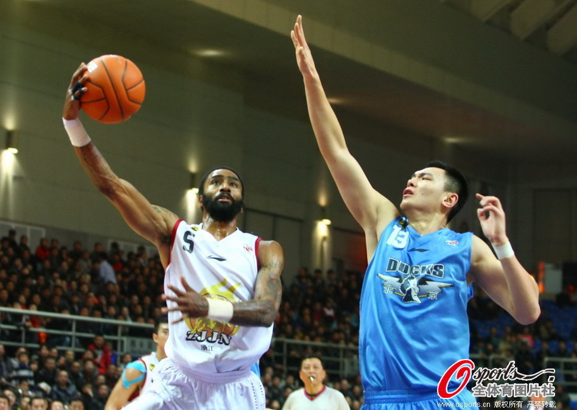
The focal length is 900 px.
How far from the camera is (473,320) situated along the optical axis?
2620 centimetres

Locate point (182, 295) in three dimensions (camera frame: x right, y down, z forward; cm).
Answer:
(-51, 43, 427)

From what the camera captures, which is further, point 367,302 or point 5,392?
point 5,392

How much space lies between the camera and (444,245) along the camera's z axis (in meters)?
4.77

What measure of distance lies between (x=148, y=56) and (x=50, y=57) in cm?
267

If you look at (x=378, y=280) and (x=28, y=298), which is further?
(x=28, y=298)

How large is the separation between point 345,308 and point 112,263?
6964mm

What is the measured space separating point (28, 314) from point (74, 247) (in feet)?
14.3

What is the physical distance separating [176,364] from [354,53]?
18680 millimetres

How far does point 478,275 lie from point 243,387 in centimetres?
161

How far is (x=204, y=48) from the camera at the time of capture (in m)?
22.7

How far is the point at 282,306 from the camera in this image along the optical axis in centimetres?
2081

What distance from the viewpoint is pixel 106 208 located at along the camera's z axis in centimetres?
2148

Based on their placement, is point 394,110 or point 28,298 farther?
point 394,110

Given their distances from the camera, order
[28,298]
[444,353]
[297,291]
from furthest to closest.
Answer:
[297,291], [28,298], [444,353]

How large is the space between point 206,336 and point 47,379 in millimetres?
8083

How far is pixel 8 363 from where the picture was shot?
12.5 m

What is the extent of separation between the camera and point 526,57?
28859mm

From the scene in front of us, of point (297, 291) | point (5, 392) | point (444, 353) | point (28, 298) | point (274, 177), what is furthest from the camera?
point (274, 177)

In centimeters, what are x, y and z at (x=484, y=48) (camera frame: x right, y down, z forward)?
(601, -480, 2741)

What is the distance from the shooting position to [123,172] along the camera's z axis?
21.9m

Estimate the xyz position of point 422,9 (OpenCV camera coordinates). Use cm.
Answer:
(380, -557, 2548)

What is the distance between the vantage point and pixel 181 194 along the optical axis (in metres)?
23.0
